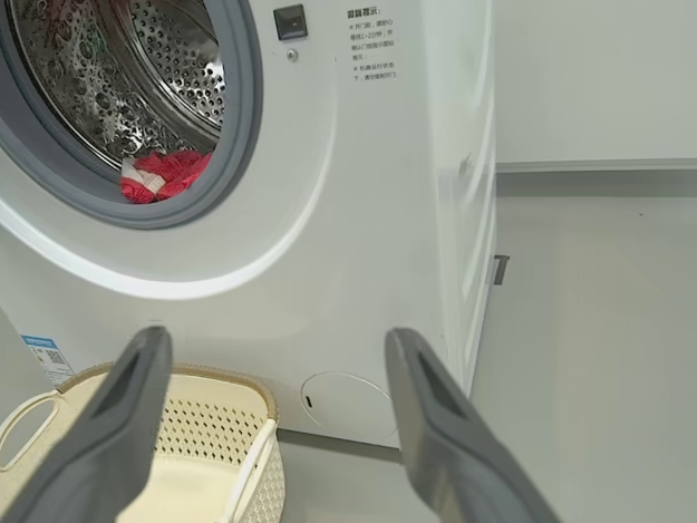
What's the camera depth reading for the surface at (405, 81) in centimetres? It's about 40.2 cm away.
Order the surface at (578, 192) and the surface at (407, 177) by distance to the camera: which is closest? The surface at (407, 177) is in front.
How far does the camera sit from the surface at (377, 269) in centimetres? Somewhere near 49.2 cm.
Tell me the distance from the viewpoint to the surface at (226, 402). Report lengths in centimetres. Roughly 60.8 cm.
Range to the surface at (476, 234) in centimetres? That's 66.5 cm.
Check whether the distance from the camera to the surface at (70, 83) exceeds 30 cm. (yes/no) Yes
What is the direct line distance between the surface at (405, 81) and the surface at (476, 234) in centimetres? It's about 29.7 cm.
